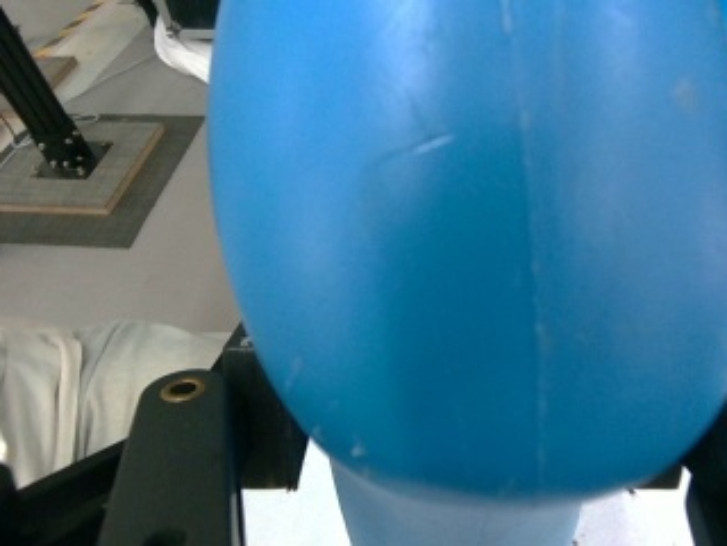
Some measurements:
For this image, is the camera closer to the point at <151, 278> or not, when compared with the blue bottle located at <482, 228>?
nope
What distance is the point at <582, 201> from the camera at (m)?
0.047 metres
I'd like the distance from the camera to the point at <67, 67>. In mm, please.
1890 millimetres
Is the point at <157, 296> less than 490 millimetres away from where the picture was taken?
nope
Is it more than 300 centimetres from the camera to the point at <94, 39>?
nope
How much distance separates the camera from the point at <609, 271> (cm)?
4.9 centimetres
